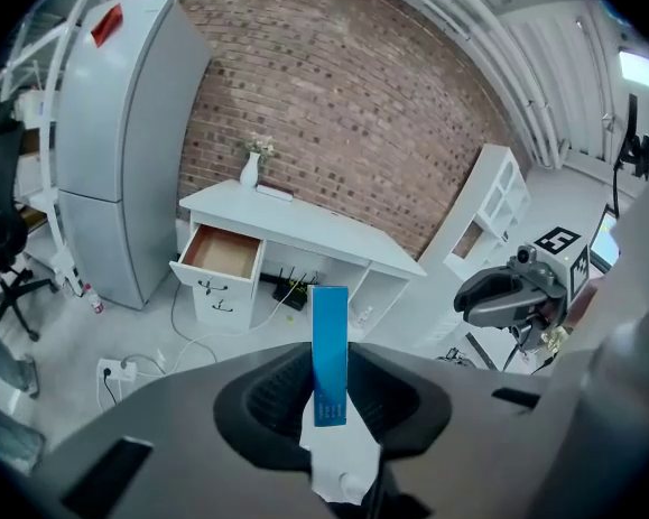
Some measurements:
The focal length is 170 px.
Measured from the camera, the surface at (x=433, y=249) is 1590 mm away.
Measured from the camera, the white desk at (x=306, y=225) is 842 mm away.
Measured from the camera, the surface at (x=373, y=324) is 1221 mm away.
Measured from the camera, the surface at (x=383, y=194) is 1325 mm away.
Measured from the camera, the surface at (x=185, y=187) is 1000 mm away.
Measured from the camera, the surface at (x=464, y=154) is 1199 mm away.
